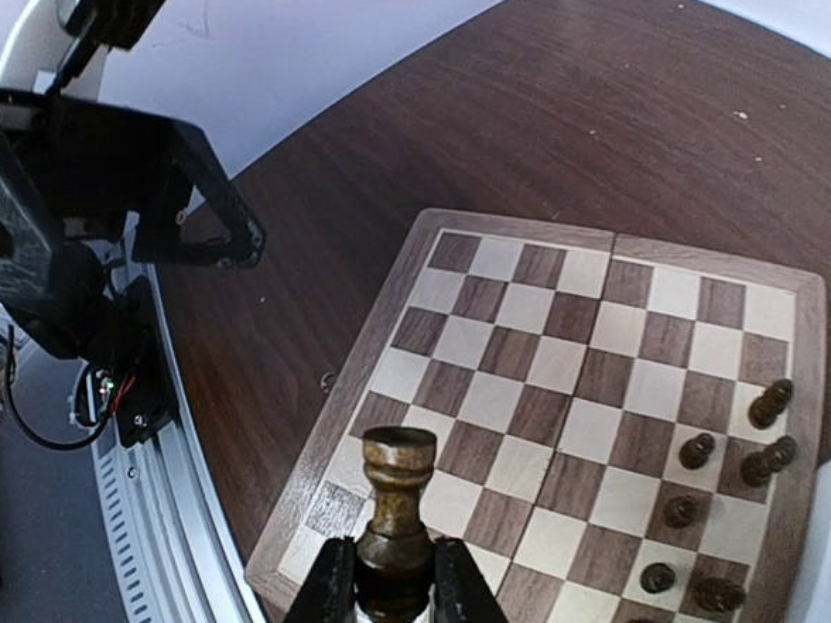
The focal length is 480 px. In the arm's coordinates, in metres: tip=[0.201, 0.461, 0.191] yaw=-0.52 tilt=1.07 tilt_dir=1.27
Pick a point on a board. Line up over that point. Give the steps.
Board: pixel (563, 355)
Spot straight below the gripper: (393, 562)
Gap right in the picture: about 0.045 m
Gap up in the picture: about 0.116 m
Picture right, in the arm's axes = (cos(yaw), sin(yaw)) = (cos(-0.52), sin(-0.52)) = (0.868, -0.497)
Picture up, in the arm's axes = (-sin(yaw), cos(yaw)) = (0.497, 0.868)
Move = gap right * picture right + gap up * picture up = 0.045 * (0.868, -0.497) + 0.116 * (0.497, 0.868) = (0.097, 0.078) m
Target = tip + move = (0.201, 0.461) + (0.097, 0.078) = (0.298, 0.539) m
Length of the move = sqrt(0.097^2 + 0.078^2) = 0.124 m
Already lined up (within 0.02 m)? 0.124 >= 0.02, so no
